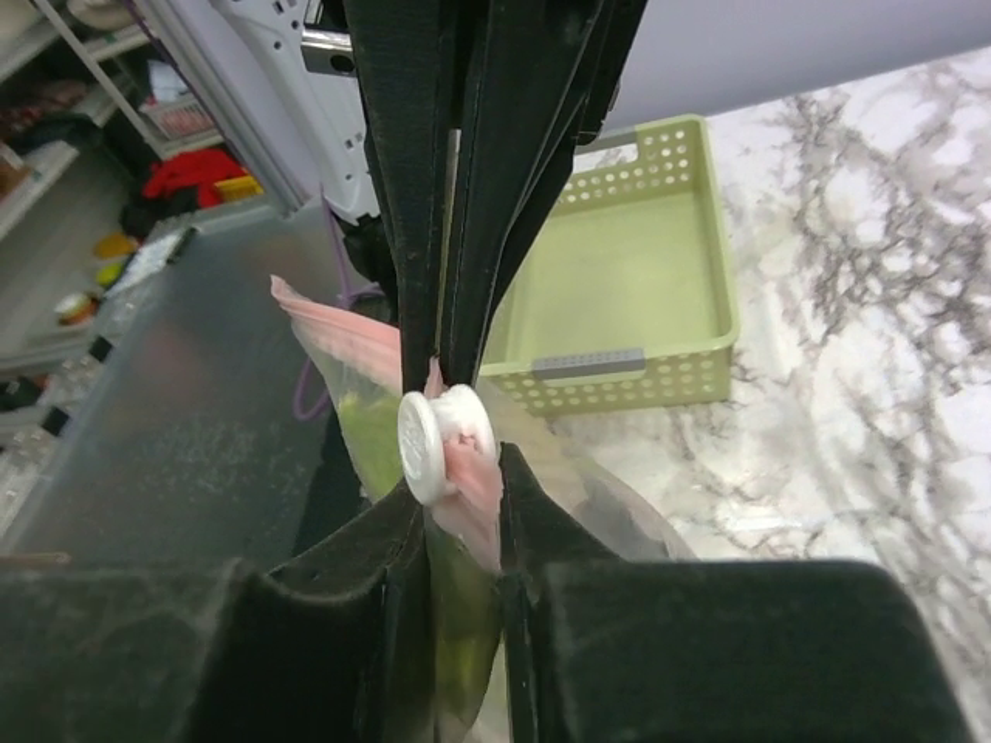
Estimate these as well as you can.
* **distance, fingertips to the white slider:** 3.5cm
